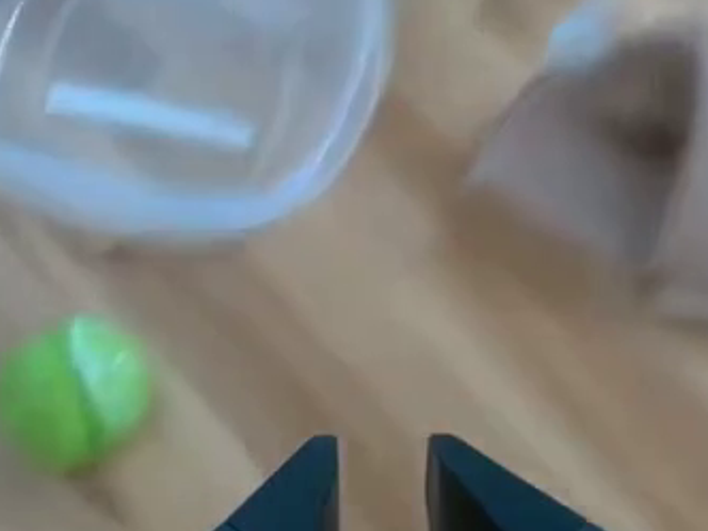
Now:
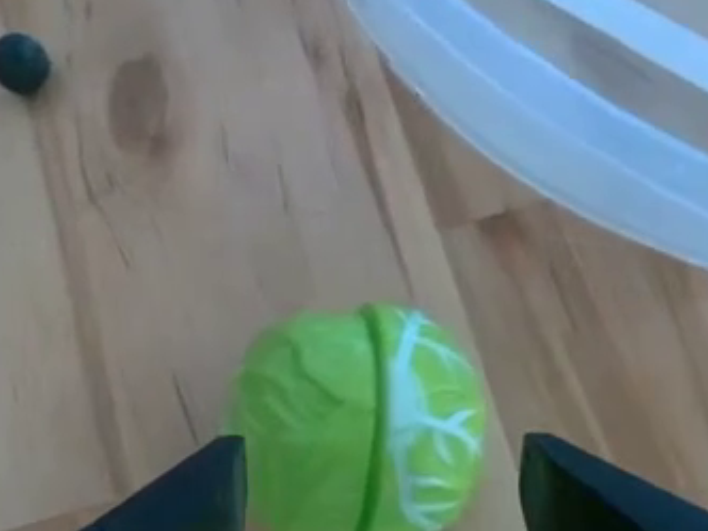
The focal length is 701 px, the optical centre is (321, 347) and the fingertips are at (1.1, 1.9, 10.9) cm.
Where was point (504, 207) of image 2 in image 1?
[114, 244]
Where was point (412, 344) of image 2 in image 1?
[80, 333]
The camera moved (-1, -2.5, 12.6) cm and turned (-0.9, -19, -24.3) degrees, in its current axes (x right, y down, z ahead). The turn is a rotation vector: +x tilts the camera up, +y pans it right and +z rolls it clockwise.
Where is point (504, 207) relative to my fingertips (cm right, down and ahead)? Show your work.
Match in image 1: (114, 244)
Lens distortion: small
Without the rotation = (114, 244) rotated by (0.9, 19, 24.3) degrees = (406, 210)
Parallax in x = 406 - 504 = -98 px
Pixels from centre = 406 - 321 = 85 px
Depth = (focal length * move right - pixels from centre * move ahead) / parallax = (701 * (-1) - 85 * 12.6) / (-98) = (-701 - 1071) / (-98) = -1772 / (-98) = 18.1 cm
Right of the camera = (x - centre x) * depth / focal length = (504 - 321) * 18.1 / 701 = 4.7 cm
Down from the camera = (y - centre y) * depth / focal length = (207 - 347) * 18.1 / 701 = -3.6 cm
Offset = (right, down, depth) - fingertips = (4.7, -3.6, 18.1) - (1.1, 1.9, 10.9) = (3.6, -5.5, 7.2) cm
If I closed now, would that point be between the fingertips? no
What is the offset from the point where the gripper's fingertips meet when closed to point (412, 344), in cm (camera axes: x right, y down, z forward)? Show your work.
Match in image 1: (80, 333)
Lens distortion: small
Without the rotation = (80, 333) rotated by (0.9, 19, 24.3) degrees = (342, 278)
Parallax in x = 342 - 412 = -70 px
Pixels from centre = 342 - 321 = 21 px
Depth = (focal length * move right - pixels from centre * move ahead) / parallax = (701 * (-1) - 21 * 12.6) / (-70) = (-701 - 264.6) / (-70) = -965.6 / (-70) = 13.8 cm
Right of the camera = (x - centre x) * depth / focal length = (412 - 321) * 13.8 / 701 = 1.8 cm
Down from the camera = (y - centre y) * depth / focal length = (344 - 347) * 13.8 / 701 = -0.1 cm
Offset = (right, down, depth) - fingertips = (1.8, -0.1, 13.8) - (1.1, 1.9, 10.9) = (0.7, -2.0, 2.9) cm
If I closed now, would that point be between the fingertips? no
